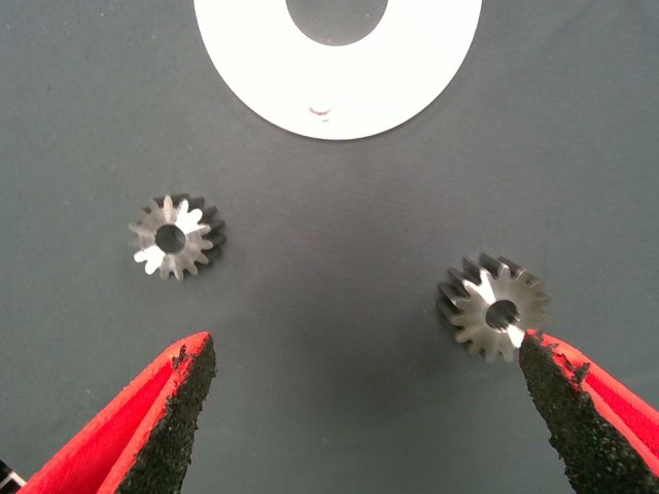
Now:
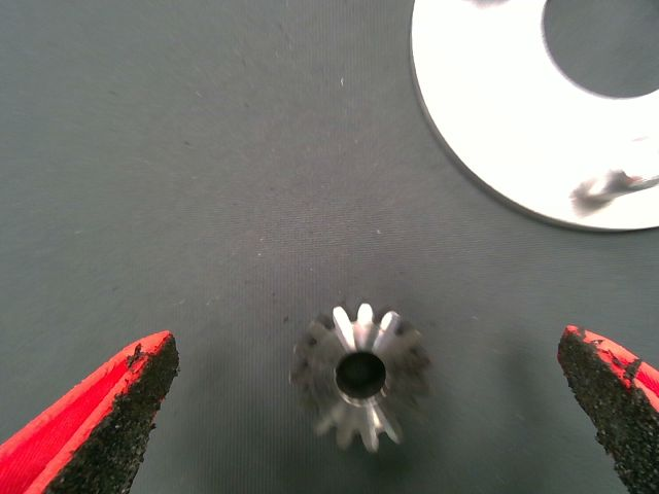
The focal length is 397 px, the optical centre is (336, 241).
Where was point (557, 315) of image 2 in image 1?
[311, 197]
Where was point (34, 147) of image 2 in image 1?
out of view
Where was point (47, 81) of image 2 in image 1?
out of view
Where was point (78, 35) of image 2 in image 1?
out of view
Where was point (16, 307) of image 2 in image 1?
out of view
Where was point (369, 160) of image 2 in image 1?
[179, 96]
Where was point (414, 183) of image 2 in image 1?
[212, 112]
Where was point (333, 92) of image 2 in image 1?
[147, 44]
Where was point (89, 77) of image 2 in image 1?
out of view
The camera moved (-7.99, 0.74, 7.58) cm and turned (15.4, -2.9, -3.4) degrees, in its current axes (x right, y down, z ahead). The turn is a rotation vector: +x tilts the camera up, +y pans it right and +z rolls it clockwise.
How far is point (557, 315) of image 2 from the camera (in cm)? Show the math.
Same point in image 1: (311, 197)
Lens distortion: small
Corrected for the turn = (311, 197) rotated by (-15.4, 2.9, 3.4) degrees = (331, 304)
Disparity in x = 331 - 557 = -226 px
Pixels from centre = 331 - 336 = -5 px
Depth = (focal length · move right - pixels from centre · move ahead) / disparity = (397 · (-7.99) - (-5) · 7.58) / (-226) = (-3172.03 - (-37.9)) / (-226) = -3134.13 / (-226) = 13.9 cm
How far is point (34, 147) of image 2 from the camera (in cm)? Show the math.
Same point in image 1: out of view, so can't triangulate
Depth ≈ 14.6 cm
